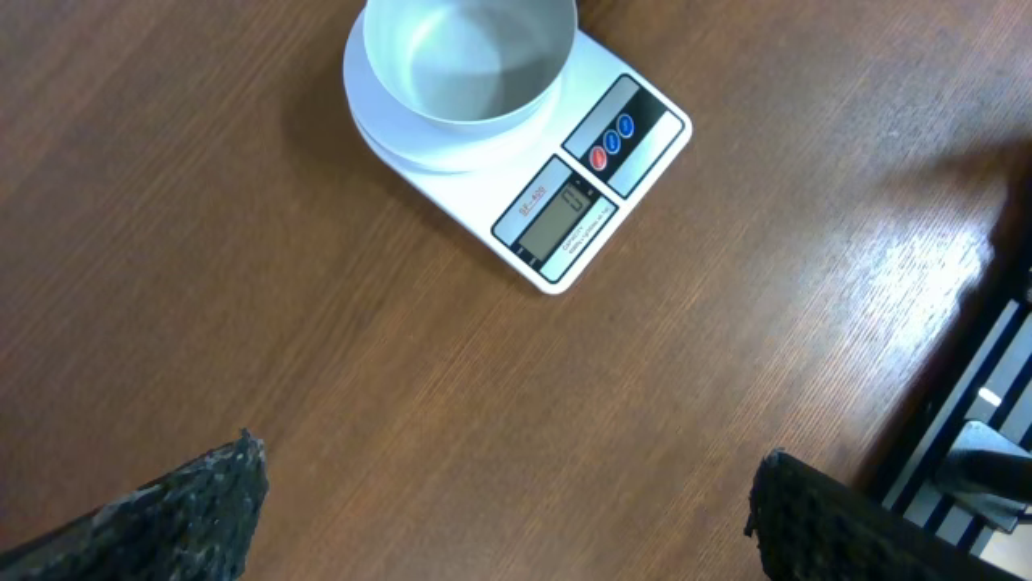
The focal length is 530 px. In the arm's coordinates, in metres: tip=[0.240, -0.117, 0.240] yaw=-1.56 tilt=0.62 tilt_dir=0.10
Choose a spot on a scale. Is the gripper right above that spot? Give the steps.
Scale: at (542, 184)
Going straight down, the gripper lands at: (540, 404)
Offset right in the image ≈ 0.003 m
Offset up in the image ≈ 0.141 m
Image right, in the arm's axes = (cos(yaw), sin(yaw)) = (cos(-1.56), sin(-1.56)) = (0.011, -1.000)
Image up, in the arm's axes = (-sin(yaw), cos(yaw)) = (1.000, 0.011)
Move = offset right · image right + offset up · image up = 0.003 · (0.011, -1.000) + 0.141 · (1.000, 0.011) = (0.141, -0.001) m
Target = tip + move = (0.240, -0.117) + (0.141, -0.001) = (0.381, -0.118) m
Distance to move = √(0.141² + (-0.001)²) = 0.141 m
Lined up (within 0.02 m)? 0.141 ≥ 0.02, so no
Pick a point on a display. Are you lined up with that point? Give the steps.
Display: at (568, 207)
Going straight down, the gripper lands at: (540, 404)
Offset right in the image ≈ 0.019 m
Offset up in the image ≈ 0.127 m
Image right, in the arm's axes = (cos(yaw), sin(yaw)) = (cos(-1.56), sin(-1.56)) = (0.011, -1.000)
Image up, in the arm's axes = (-sin(yaw), cos(yaw)) = (1.000, 0.011)
Move = offset right · image right + offset up · image up = 0.019 · (0.011, -1.000) + 0.127 · (1.000, 0.011) = (0.127, -0.018) m
Target = tip + move = (0.240, -0.117) + (0.127, -0.018) = (0.367, -0.135) m
Distance to move = √(0.127² + (-0.018)²) = 0.128 m
Lined up (within 0.02 m)? 0.128 ≥ 0.02, so no
